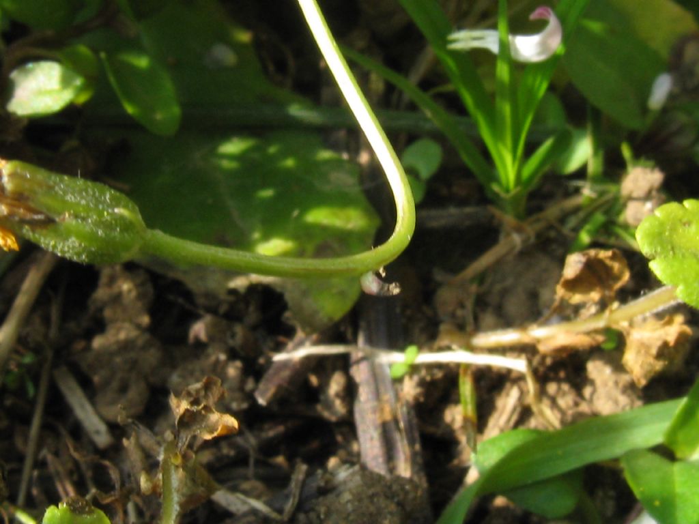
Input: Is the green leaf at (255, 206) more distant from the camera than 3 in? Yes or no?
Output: Yes.
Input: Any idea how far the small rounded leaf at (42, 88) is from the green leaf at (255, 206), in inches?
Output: 1.2 in.
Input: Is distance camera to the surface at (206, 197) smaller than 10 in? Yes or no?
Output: Yes.
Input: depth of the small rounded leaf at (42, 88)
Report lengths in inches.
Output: 5.6 in.
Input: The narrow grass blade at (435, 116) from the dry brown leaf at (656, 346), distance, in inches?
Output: 1.5 in.
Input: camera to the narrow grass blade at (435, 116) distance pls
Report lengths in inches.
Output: 5.7 in.
